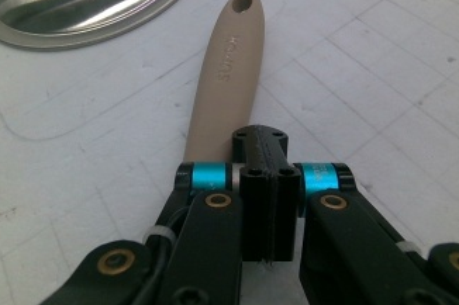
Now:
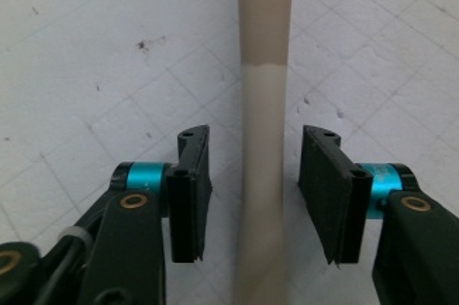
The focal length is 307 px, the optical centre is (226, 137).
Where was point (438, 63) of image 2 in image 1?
hidden
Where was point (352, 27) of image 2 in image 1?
hidden
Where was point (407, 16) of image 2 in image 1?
hidden
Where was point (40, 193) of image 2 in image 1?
out of view
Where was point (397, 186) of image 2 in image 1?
on the gripper
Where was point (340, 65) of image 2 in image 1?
hidden
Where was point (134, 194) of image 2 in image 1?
on the gripper
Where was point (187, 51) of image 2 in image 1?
[37, 228]
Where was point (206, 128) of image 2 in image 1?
on the gripper
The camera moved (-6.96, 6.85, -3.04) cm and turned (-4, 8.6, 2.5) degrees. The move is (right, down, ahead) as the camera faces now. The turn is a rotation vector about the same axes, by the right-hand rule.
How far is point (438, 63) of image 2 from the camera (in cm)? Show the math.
Match in image 1: hidden, so can't triangulate
Estimated depth: about 13.2 cm
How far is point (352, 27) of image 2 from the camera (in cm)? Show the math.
Match in image 1: hidden, so can't triangulate
Estimated depth: about 14.0 cm
